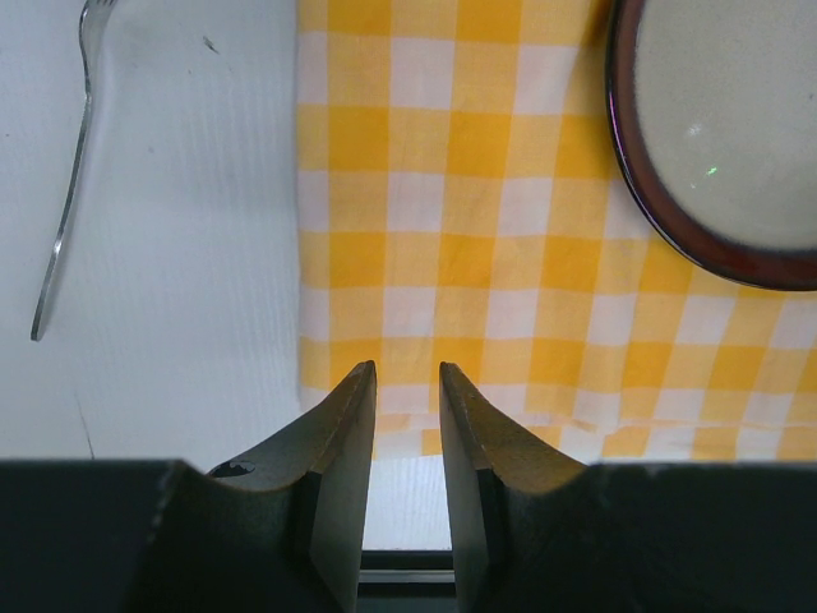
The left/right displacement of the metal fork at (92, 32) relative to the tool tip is 12.1 centimeters left.
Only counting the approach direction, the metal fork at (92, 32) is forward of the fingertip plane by 12.3 centimeters.
